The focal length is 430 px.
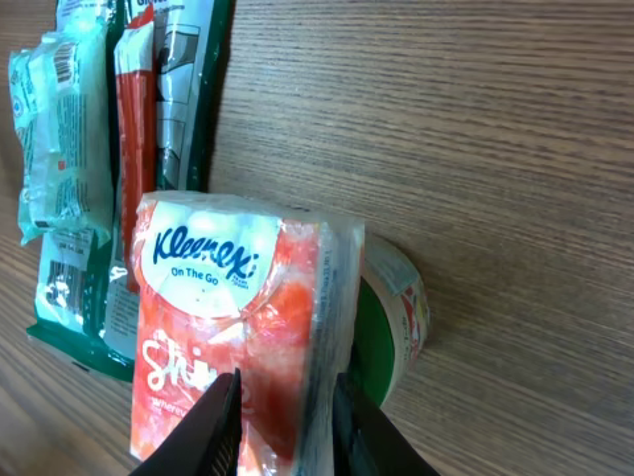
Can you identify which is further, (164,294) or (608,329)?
(608,329)

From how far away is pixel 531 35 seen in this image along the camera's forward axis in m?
0.16

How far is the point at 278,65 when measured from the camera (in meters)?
0.21

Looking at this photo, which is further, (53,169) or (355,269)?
(53,169)

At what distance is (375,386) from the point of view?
127 mm

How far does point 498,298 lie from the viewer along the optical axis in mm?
174

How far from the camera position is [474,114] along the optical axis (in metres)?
0.17

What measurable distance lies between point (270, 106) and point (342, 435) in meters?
0.17

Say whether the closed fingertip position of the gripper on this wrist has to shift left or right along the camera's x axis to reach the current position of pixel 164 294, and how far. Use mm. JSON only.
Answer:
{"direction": "left", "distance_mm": 29}

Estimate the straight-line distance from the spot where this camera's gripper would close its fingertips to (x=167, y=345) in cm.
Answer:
3.2

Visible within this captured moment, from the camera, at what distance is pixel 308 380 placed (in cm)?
9.1

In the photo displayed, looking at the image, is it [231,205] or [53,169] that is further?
[53,169]

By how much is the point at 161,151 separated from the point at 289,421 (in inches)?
6.89

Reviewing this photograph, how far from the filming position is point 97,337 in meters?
0.27

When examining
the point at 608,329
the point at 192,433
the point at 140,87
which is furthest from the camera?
the point at 140,87

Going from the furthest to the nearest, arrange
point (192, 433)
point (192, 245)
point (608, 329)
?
point (608, 329), point (192, 245), point (192, 433)

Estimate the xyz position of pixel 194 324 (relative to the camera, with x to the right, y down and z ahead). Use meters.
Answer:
(-0.029, 0.020, 0.098)

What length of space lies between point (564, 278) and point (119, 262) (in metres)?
0.23

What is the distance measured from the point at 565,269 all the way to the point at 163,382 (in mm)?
145

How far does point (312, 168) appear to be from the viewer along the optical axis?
0.668 feet

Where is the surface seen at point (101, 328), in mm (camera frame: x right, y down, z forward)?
(-139, 58, 265)

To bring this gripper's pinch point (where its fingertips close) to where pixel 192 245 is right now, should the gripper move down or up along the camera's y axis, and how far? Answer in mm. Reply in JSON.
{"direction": "up", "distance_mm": 33}

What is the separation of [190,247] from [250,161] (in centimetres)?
12.8

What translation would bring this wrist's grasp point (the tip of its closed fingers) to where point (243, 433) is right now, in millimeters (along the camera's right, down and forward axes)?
(-10, 9, 1)

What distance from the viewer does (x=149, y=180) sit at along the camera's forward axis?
0.22m

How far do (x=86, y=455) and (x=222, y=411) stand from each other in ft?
1.01

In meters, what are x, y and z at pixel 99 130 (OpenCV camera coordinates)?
(-0.124, -0.061, 0.234)
